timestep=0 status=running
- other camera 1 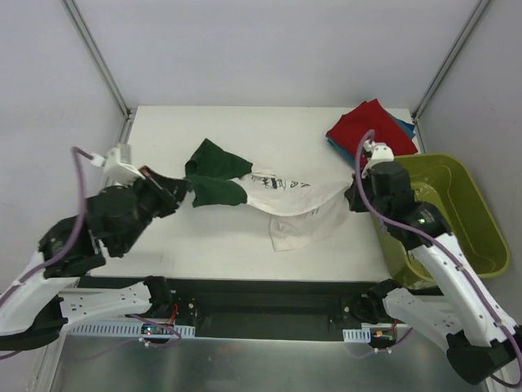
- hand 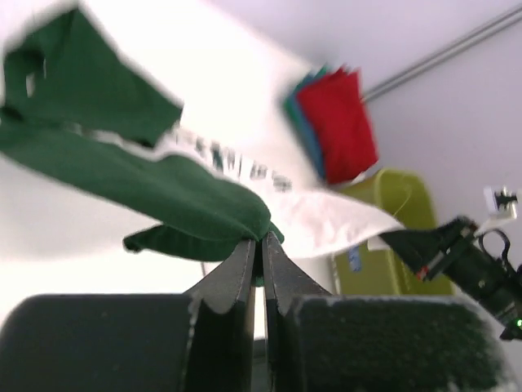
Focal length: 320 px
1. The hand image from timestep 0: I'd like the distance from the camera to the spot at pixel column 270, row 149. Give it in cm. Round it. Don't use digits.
Seventy-two centimetres
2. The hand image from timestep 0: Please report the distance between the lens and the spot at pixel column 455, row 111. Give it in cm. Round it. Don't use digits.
Eighty-four centimetres
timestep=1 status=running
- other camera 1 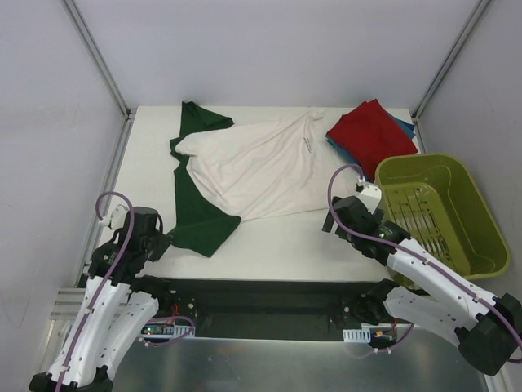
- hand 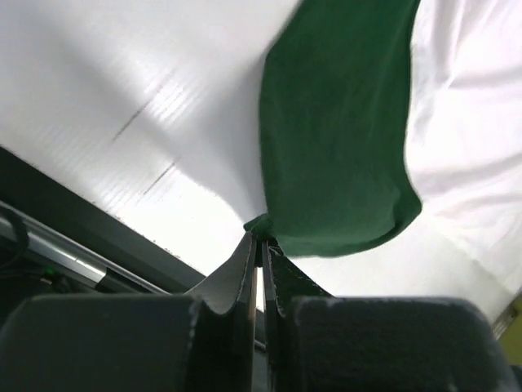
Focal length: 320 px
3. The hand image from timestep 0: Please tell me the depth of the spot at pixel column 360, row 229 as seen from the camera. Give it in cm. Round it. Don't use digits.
Forty-four centimetres
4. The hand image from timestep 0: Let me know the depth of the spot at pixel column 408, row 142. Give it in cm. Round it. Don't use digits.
Ninety-three centimetres
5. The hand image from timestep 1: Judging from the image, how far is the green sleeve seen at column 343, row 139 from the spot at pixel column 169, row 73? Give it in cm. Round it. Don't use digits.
Fifteen centimetres
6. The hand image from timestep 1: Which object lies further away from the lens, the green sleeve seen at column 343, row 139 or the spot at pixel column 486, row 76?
The spot at pixel column 486, row 76
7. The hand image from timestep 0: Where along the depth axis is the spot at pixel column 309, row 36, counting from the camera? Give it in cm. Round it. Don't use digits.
Eighty-two centimetres
